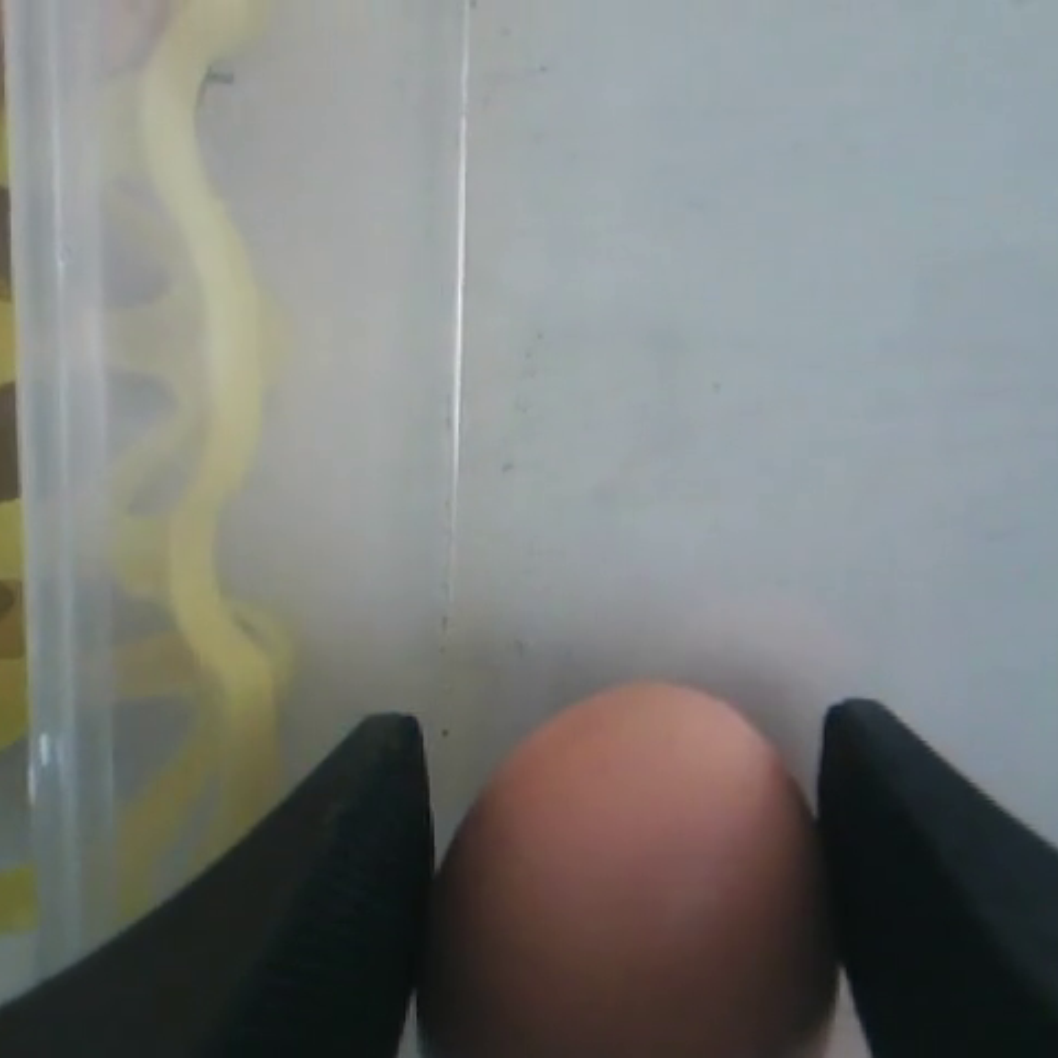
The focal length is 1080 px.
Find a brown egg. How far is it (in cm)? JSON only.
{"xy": [631, 887], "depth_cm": 9.7}
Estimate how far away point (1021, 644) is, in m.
0.118
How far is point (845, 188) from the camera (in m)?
0.115
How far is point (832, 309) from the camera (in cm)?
11.8
